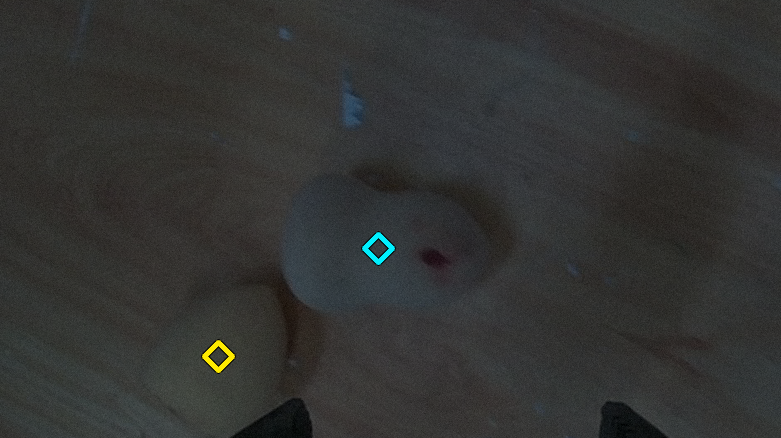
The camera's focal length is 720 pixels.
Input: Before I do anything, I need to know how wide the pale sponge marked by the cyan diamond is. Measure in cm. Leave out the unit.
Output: 3.0
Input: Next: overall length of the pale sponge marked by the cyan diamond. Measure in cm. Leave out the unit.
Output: 5.4
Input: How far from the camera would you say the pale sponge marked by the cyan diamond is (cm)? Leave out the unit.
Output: 18.3
